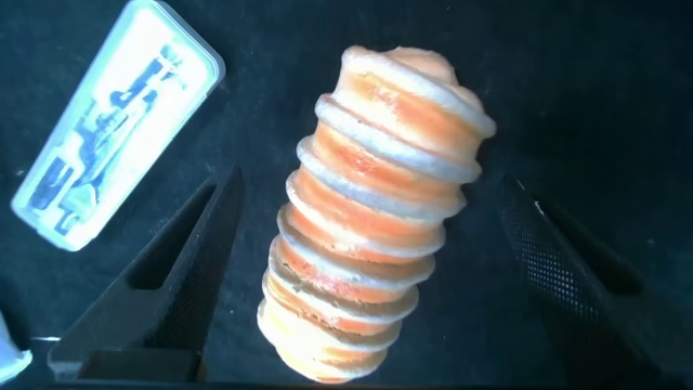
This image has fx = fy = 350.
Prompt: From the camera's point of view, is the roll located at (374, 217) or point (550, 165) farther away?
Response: point (550, 165)

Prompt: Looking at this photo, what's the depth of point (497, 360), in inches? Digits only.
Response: 7.2

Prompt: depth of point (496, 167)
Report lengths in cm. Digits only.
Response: 13.7

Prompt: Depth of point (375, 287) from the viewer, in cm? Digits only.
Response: 12.0

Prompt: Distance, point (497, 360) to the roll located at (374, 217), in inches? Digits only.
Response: 5.1

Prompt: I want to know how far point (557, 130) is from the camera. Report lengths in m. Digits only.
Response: 0.127

